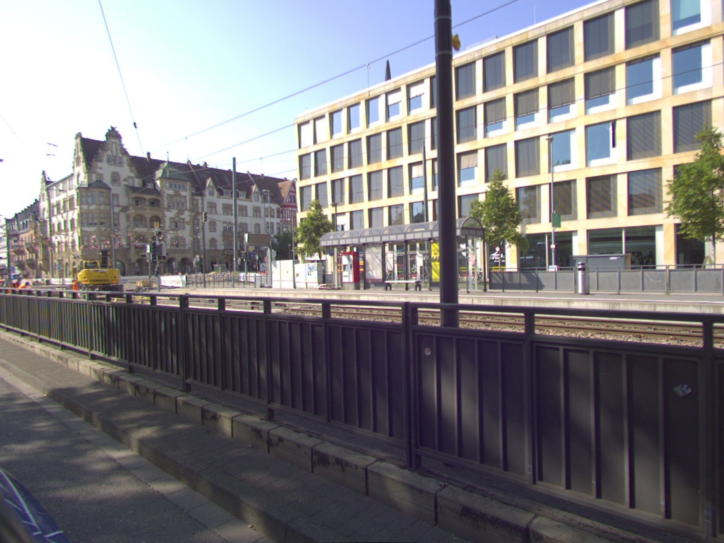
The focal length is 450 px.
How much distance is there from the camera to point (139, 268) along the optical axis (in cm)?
8072

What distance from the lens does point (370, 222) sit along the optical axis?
156ft

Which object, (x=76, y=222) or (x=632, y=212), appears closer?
(x=632, y=212)

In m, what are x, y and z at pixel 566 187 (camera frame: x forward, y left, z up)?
(33.72, -15.52, 6.18)

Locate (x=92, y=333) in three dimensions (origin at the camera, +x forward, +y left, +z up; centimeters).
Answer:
(637, 371, -84)

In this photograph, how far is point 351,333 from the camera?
722cm

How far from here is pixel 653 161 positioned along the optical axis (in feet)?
96.6

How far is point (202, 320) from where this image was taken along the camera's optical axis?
10.4 meters

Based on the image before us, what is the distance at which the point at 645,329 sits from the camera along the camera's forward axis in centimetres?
1007

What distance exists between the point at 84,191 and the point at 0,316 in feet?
245

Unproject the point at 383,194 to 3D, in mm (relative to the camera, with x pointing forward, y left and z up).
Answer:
(45646, -2244, 7560)

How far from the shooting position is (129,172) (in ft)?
259

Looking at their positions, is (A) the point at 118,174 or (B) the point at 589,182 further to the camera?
(A) the point at 118,174

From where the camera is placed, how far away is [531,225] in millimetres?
35253

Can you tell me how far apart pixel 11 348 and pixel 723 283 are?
18036 millimetres

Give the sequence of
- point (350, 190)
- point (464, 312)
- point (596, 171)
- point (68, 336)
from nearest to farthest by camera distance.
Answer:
point (68, 336), point (464, 312), point (596, 171), point (350, 190)

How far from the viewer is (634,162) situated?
30279 millimetres

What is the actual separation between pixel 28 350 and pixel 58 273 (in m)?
80.6

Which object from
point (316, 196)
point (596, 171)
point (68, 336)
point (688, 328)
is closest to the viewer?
point (68, 336)

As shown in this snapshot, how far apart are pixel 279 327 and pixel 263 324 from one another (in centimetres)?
55

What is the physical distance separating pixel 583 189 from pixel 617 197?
2370 mm

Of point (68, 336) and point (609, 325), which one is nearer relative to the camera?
point (68, 336)

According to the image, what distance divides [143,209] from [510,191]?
65.4 m
